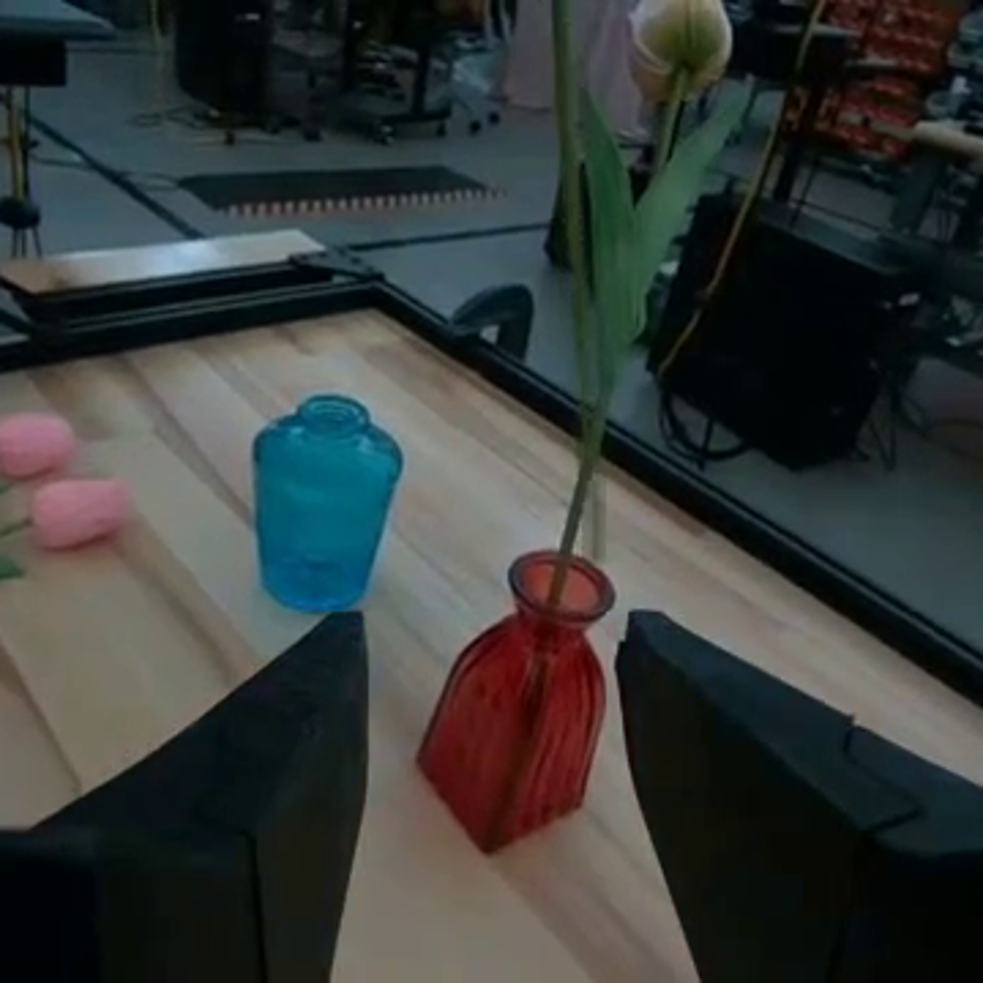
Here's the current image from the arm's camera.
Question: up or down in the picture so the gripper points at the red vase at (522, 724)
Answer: down

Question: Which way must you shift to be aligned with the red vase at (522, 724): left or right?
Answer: right

